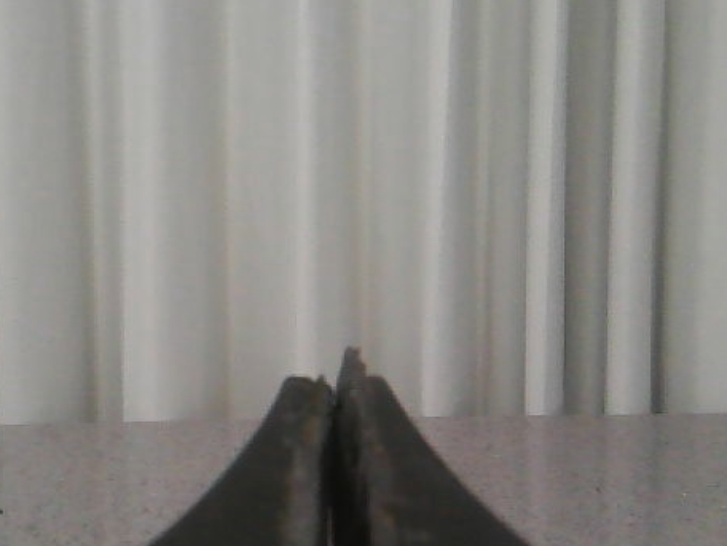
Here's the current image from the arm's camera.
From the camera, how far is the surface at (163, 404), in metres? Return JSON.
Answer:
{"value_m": 0.803}
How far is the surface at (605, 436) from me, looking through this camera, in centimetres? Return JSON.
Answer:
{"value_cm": 76.0}
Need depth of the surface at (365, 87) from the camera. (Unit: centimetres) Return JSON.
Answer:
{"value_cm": 79.2}
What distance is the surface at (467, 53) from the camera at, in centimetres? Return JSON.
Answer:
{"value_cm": 78.1}
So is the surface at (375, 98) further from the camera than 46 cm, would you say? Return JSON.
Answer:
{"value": true}
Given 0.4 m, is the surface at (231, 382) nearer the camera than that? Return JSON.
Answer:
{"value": false}
